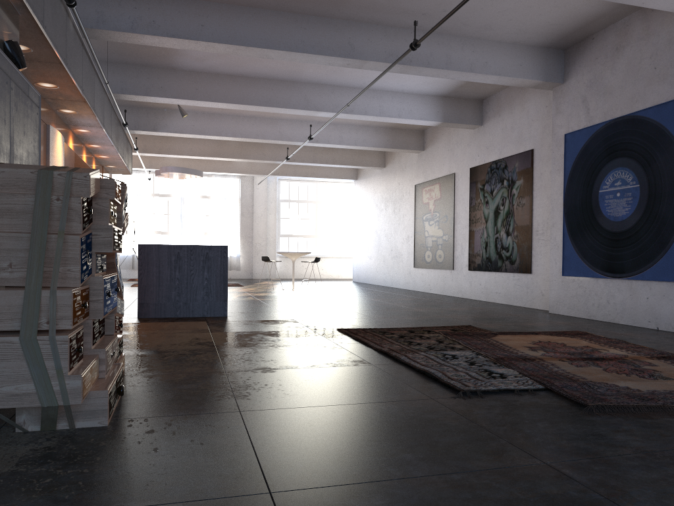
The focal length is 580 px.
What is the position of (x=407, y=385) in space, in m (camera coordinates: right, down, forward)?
(0.29, 0.77, 3.73)

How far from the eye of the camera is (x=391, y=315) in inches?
325

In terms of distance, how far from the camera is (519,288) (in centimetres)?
1026

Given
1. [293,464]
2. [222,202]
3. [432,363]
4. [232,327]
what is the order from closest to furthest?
[293,464]
[432,363]
[232,327]
[222,202]

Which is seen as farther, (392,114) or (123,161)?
(123,161)

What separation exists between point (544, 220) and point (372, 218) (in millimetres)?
9037

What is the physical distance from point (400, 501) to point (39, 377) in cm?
162

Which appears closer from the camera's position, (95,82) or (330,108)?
(95,82)

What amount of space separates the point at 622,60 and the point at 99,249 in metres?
7.03

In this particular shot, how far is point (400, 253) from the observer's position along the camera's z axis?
15.9 m

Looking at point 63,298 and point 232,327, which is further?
point 232,327

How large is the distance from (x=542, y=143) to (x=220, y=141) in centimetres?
920

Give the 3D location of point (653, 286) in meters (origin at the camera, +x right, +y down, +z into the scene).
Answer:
(3.53, 0.25, 7.05)

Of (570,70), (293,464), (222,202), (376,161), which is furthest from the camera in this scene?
(222,202)

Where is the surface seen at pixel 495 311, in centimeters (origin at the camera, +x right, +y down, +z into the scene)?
(208, 72, 908)

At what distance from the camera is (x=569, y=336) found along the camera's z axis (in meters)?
6.08

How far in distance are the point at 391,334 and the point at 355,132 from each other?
865 centimetres

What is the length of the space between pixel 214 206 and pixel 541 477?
20.1 metres

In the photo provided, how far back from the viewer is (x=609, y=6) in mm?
7222

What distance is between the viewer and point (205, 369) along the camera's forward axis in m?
4.20

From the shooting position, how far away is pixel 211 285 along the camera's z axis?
7834 mm

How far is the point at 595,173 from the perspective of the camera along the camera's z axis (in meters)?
8.05

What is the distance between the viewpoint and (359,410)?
311 cm
